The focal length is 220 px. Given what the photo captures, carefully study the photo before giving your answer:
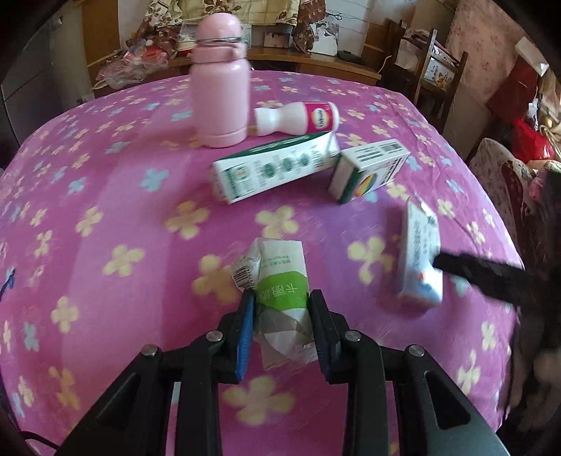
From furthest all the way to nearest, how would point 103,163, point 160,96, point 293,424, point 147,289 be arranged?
point 160,96 > point 103,163 > point 147,289 > point 293,424

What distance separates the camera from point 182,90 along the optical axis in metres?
0.364

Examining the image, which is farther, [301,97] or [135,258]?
[301,97]

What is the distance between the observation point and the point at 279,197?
204 mm

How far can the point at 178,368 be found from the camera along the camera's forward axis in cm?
6.1

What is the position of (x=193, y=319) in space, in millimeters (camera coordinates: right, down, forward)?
(-61, 56, 138)

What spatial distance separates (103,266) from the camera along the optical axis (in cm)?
14.6

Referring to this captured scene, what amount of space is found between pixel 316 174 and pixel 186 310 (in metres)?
0.185

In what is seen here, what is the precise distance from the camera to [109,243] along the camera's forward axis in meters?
0.159

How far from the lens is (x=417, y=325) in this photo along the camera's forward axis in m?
0.148

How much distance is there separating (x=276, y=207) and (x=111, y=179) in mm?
215

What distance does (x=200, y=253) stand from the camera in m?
0.166

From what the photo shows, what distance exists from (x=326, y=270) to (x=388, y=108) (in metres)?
0.497

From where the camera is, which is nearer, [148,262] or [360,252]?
[148,262]

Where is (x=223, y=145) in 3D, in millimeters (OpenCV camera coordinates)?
(-69, -115, 236)

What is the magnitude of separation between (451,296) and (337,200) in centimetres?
16.0

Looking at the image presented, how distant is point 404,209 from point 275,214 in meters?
0.150

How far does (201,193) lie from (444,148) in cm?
51.0

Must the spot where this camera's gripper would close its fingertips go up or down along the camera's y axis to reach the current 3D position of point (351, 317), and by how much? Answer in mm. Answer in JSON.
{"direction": "down", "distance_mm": 23}

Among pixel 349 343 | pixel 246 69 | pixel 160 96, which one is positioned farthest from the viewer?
pixel 160 96

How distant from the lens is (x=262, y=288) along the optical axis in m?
0.110

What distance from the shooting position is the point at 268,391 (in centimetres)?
11.7

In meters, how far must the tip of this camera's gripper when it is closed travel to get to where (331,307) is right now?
0.047

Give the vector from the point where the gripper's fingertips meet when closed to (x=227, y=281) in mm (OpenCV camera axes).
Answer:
(-39, -4, 25)

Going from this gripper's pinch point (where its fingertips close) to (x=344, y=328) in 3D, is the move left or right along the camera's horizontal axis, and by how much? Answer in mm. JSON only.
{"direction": "right", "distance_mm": 27}

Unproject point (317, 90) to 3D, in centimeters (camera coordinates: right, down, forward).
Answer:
(8.6, -34.6, 40.3)
